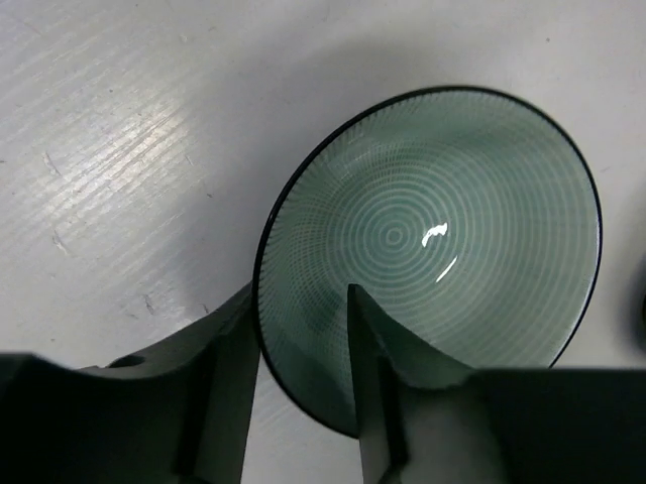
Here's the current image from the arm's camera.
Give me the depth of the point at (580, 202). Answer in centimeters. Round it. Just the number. 12
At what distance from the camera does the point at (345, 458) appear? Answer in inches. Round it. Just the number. 8
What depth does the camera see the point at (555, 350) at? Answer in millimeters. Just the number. 135
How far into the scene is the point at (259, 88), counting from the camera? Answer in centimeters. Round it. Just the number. 14
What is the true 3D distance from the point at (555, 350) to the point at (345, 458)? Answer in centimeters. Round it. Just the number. 12
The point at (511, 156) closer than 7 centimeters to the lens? nope
